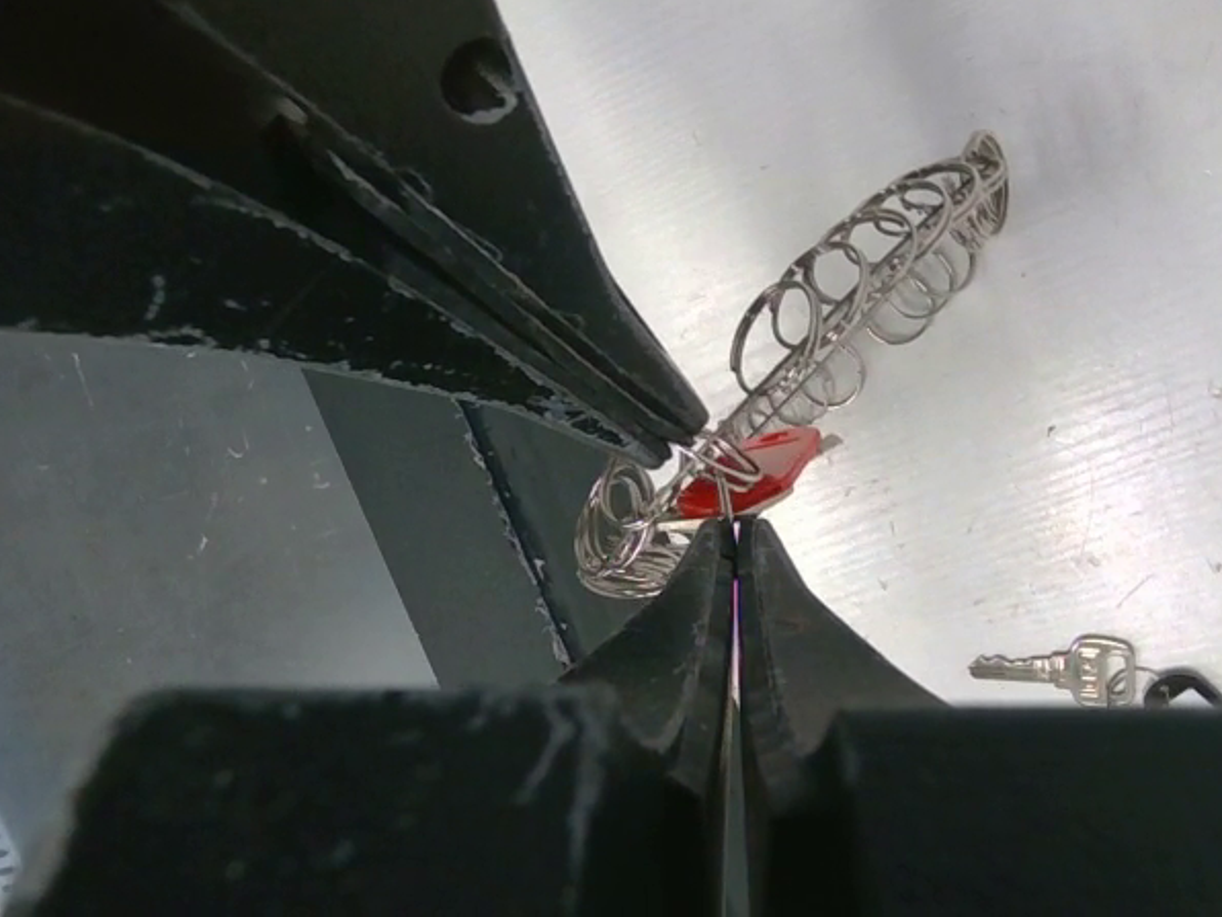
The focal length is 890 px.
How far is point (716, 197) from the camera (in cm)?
29.6
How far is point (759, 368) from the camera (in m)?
0.304
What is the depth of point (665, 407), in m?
0.139
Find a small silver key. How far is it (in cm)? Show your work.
Location: (1089, 669)
Endpoints: (970, 670), (1134, 670)
Apparent span = 1134 - 970 = 164 px
True span ~ 5.3 cm
Distance from the camera = focal length * true span / apparent span = 890 * 5.3 / 164 = 28.8 cm
